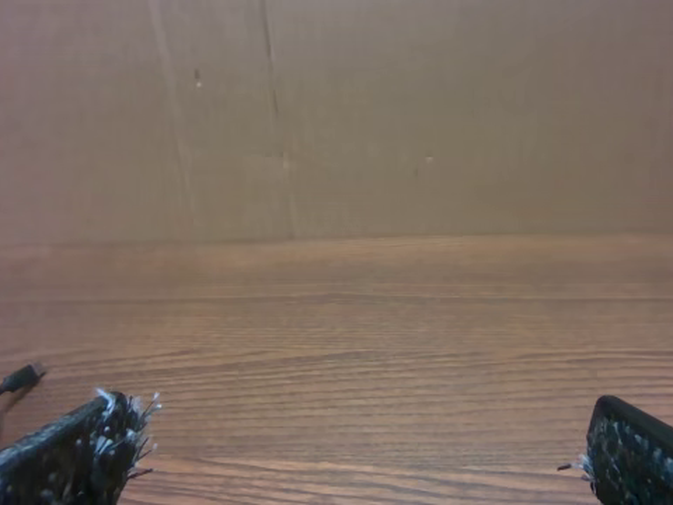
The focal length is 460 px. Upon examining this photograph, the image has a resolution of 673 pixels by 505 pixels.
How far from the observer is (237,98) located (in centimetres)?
59.2

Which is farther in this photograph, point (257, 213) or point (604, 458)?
point (257, 213)

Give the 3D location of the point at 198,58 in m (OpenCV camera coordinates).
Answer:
(-0.171, -0.243, 0.579)

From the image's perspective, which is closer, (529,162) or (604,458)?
(604,458)

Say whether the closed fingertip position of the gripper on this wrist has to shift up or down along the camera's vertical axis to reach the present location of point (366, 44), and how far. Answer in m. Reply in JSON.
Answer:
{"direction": "up", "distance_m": 0.283}

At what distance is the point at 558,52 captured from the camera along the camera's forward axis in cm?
50.5

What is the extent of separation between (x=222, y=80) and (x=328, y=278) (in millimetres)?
286

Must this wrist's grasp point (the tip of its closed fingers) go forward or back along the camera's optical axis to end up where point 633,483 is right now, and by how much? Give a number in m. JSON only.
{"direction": "back", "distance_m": 0.017}

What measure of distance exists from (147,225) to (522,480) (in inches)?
23.60

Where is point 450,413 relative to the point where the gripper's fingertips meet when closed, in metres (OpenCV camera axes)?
(0.078, 0.084, 0.236)

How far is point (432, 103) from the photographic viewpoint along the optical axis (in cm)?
55.2

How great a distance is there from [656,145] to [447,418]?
1.470 ft

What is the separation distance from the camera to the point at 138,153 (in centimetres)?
64.5

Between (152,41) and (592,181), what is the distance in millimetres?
583

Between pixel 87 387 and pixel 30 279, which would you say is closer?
pixel 87 387

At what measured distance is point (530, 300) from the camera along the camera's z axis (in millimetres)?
451

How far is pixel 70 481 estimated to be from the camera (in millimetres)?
75

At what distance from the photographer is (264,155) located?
61.6 centimetres

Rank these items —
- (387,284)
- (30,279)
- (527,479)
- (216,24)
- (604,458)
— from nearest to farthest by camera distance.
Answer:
(604,458), (527,479), (387,284), (216,24), (30,279)

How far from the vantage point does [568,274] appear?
1.615 ft

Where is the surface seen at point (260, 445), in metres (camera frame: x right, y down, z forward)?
(-0.053, 0.136, 0.326)

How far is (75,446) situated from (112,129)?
649 millimetres

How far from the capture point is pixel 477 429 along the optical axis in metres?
0.32

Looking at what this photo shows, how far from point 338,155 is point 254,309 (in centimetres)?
23.4

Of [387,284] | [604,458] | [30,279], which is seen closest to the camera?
[604,458]

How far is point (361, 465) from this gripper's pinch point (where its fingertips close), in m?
0.23

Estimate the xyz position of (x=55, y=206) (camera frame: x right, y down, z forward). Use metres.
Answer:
(-0.416, -0.068, 0.703)
